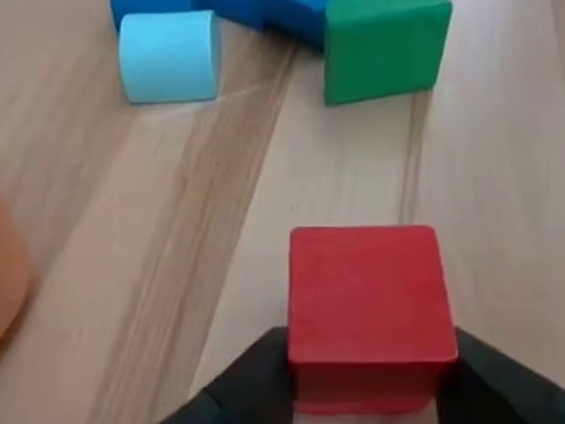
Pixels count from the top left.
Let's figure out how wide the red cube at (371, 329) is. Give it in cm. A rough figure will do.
around 3 cm
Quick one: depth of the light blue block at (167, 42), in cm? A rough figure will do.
around 16 cm
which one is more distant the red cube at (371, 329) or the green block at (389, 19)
the green block
